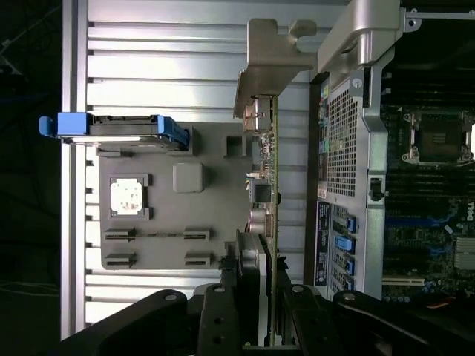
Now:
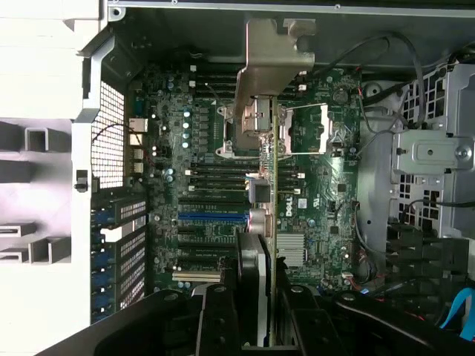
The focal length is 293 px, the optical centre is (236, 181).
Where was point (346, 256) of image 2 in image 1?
out of view
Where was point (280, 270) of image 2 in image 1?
on the gripper
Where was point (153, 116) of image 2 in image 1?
hidden
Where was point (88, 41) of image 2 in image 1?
[384, 52]
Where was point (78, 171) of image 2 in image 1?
[373, 180]
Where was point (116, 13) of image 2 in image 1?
[411, 24]
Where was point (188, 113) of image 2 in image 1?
hidden
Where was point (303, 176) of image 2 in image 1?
out of view
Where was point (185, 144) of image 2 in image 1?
hidden
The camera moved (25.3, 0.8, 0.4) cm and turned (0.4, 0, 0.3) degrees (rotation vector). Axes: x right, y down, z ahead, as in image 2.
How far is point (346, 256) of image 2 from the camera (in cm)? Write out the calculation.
In image 1: out of view, so can't triangulate
Depth ≈ 39.5 cm
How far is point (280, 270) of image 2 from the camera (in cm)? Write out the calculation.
In image 1: it moves with the camera, so can't triangulate
Depth ≈ 13.2 cm
